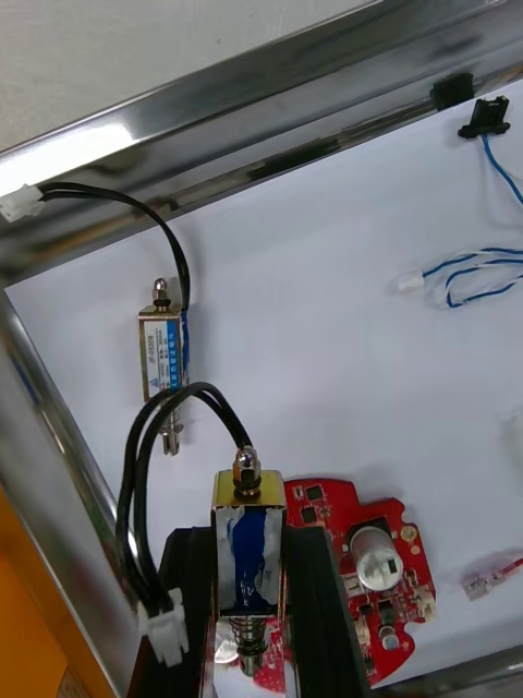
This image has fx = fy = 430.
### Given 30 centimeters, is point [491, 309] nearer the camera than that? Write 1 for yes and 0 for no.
1

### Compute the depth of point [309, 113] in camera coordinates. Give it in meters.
Estimated at 0.118 meters.

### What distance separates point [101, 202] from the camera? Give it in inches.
5.1 inches, roughly.

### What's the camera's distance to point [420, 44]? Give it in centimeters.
Estimated at 10.5 centimeters.

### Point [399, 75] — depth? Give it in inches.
4.5 inches.

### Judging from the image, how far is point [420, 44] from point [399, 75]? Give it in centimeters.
About 1.0 centimeters apart.

